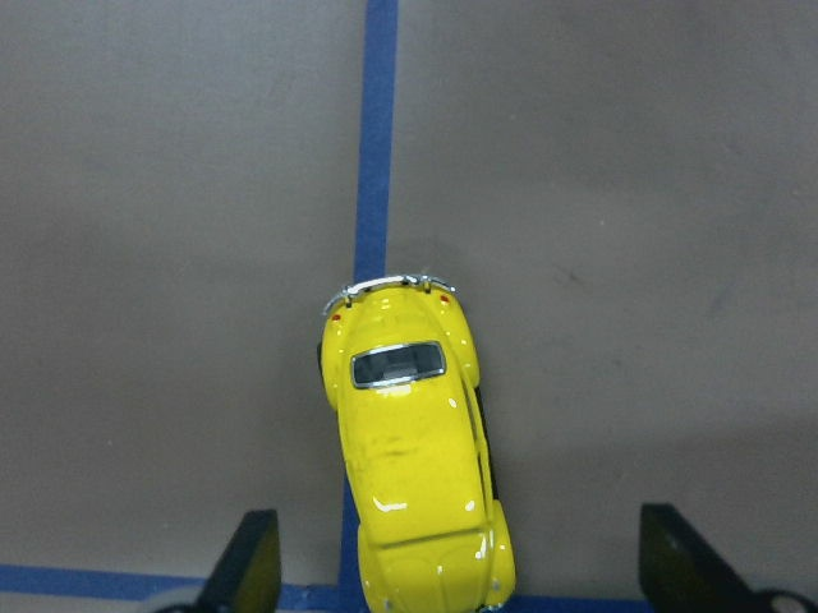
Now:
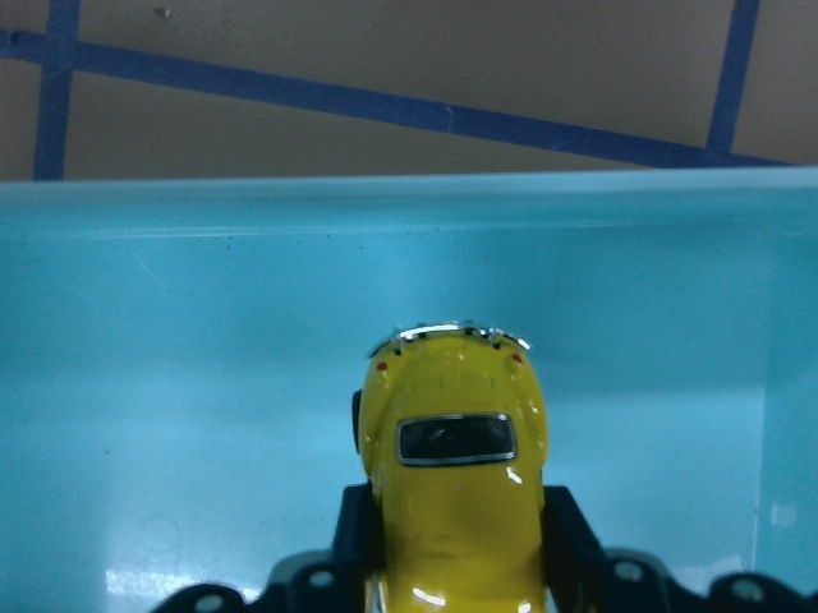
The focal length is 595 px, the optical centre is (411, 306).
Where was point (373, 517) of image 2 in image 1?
on the gripper
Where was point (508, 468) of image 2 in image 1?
moved
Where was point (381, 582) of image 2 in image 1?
moved
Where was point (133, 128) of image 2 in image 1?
out of view
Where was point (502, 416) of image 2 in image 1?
moved
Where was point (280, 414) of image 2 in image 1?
out of view
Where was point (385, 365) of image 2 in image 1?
moved
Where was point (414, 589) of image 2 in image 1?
moved
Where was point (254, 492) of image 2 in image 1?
out of view
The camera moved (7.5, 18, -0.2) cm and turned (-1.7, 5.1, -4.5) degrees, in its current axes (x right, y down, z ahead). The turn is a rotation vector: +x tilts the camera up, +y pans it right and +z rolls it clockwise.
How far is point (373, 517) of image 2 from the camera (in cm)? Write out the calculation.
Match in image 1: it moves with the camera, so can't triangulate
Estimated depth ≈ 14.2 cm
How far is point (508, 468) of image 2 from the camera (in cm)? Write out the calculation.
Match in image 1: it moved, so can't triangulate
Estimated depth ≈ 13.5 cm
